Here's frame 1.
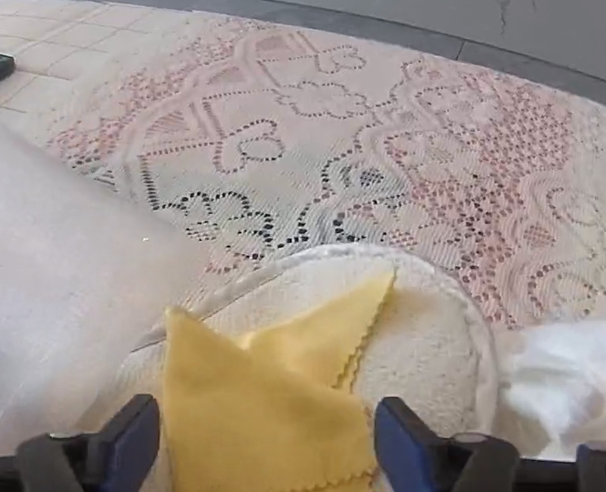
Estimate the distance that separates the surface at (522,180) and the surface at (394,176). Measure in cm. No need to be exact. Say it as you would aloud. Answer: Seven centimetres
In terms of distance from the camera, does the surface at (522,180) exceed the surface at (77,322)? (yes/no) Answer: Yes
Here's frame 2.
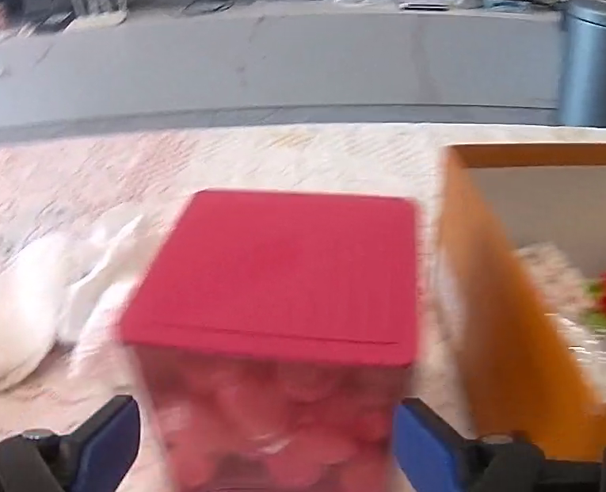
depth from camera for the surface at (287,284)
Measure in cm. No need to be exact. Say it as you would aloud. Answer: Twenty-four centimetres
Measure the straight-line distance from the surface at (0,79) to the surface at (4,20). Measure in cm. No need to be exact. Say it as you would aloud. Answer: Thirty-one centimetres
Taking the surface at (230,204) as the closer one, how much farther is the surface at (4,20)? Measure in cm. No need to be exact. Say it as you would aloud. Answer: One hundred fifty-eight centimetres
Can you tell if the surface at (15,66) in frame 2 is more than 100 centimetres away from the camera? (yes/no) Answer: Yes
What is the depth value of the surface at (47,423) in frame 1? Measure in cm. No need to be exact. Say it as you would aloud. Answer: Fifteen centimetres
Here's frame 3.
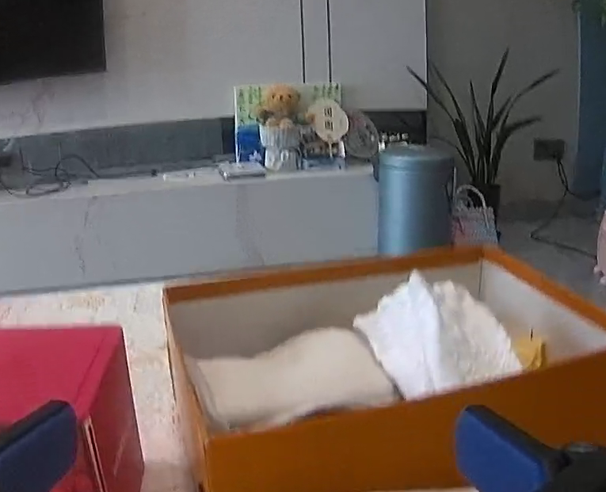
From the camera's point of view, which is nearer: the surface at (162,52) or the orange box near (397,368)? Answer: The orange box near (397,368)
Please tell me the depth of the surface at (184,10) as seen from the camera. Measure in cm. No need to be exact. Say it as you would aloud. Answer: One hundred ninety-one centimetres
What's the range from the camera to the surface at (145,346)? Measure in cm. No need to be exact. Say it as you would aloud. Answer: Fifty-eight centimetres
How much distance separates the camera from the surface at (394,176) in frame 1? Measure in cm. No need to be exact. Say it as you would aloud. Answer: Thirty-one centimetres
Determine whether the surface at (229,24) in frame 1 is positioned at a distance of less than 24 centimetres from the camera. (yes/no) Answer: No
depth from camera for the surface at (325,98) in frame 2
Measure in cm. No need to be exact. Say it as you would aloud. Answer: One hundred eighty centimetres
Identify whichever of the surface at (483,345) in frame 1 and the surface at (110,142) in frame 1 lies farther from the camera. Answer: The surface at (110,142) in frame 1
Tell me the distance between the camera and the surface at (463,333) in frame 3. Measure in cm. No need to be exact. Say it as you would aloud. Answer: Thirty-seven centimetres
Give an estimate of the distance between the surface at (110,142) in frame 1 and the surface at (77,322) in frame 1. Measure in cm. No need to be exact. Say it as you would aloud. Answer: Nineteen centimetres
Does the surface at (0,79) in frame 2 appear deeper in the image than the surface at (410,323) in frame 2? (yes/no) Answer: Yes
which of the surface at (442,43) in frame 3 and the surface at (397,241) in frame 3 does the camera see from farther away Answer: The surface at (442,43) in frame 3
